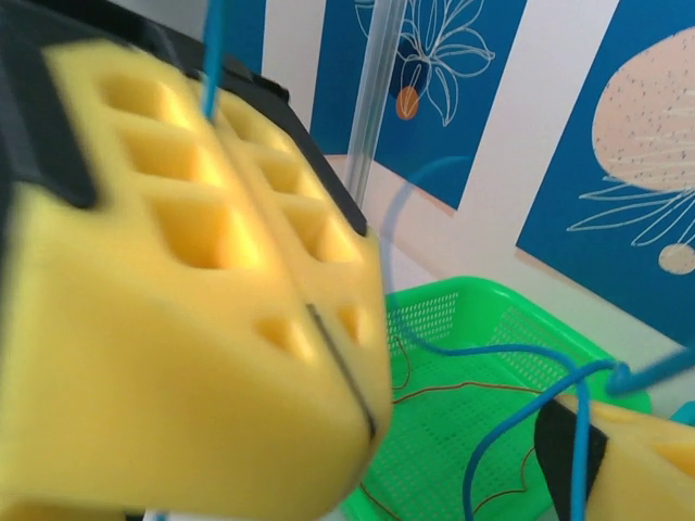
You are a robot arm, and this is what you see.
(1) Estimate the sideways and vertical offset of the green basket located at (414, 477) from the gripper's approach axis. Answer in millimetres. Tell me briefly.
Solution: Shift 65 millimetres right and 308 millimetres down.
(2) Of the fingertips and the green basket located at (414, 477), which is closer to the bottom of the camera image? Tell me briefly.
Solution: The green basket located at (414, 477) is nearer the bottom of the camera image than the fingertips.
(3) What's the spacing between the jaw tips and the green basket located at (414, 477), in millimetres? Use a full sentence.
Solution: Measured at the fingertips, my distance to the green basket located at (414, 477) is 378 millimetres.
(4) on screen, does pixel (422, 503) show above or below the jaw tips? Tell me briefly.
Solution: Pixel (422, 503) appears below the jaw tips in the image.
